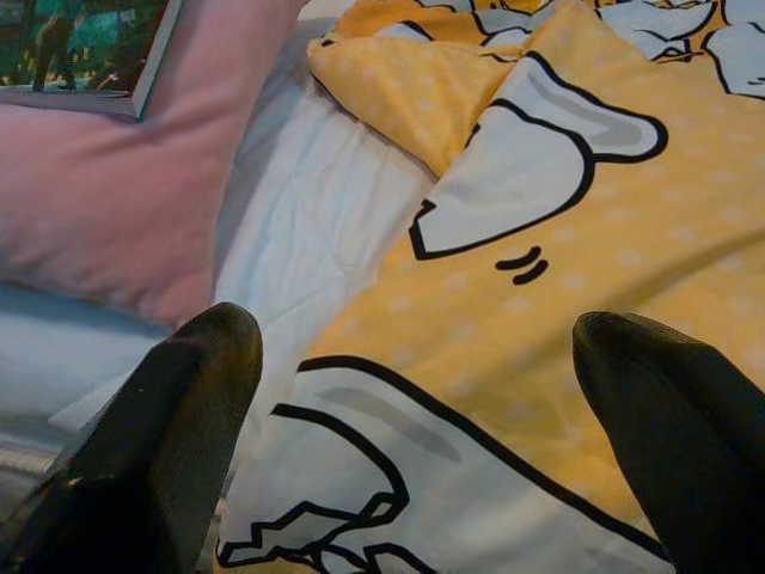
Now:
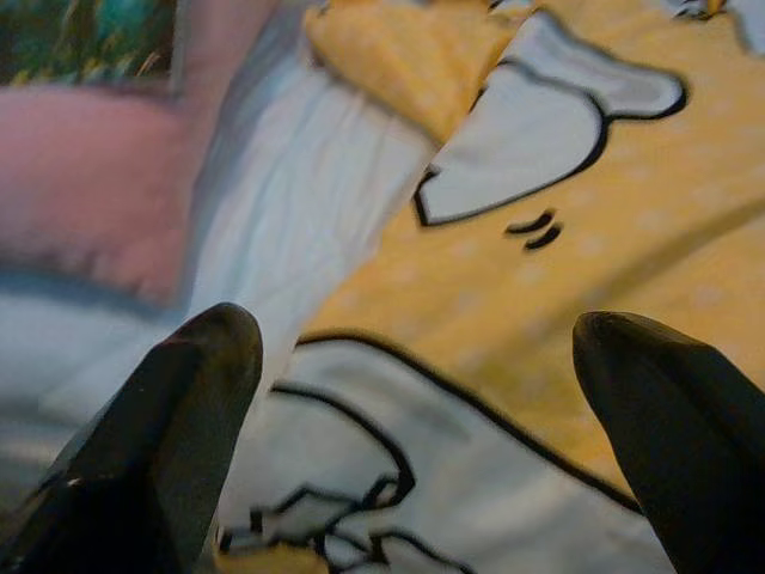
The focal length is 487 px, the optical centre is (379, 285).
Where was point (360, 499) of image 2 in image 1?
[356, 516]
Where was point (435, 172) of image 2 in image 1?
[431, 206]
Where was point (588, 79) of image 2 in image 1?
[574, 122]
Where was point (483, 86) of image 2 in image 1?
[477, 124]
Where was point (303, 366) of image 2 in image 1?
[304, 389]
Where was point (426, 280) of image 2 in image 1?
[421, 310]
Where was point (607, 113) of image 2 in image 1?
[591, 154]
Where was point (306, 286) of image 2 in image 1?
[307, 311]
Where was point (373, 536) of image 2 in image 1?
[367, 552]
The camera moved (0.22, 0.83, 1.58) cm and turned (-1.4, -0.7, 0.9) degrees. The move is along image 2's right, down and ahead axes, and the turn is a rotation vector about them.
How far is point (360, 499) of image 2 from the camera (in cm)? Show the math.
Same point in image 1: (356, 516)
Lens distortion: small
Without the rotation = (356, 516) rotated by (1.4, 0.7, -0.9) degrees = (366, 502)
Parallax in x = 366 - 360 = 6 px, too small to triangulate
Depth by eye ≈ 22.3 cm
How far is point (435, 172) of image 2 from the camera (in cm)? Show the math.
Same point in image 1: (431, 206)
Lens distortion: small
Without the rotation = (431, 206) rotated by (1.4, 0.7, -0.9) degrees = (436, 193)
Parallax in y = 193 - 172 = 21 px
Pixels from centre = 193 - 285 = -92 px
Depth = (focal length × move down - pixels from centre × move ahead) / parallax = (487 × 0.83 - (-92) × 1.58) / 21 = (404.21 - (-145.36)) / 21 = 549.57 / 21 = 26.2 cm
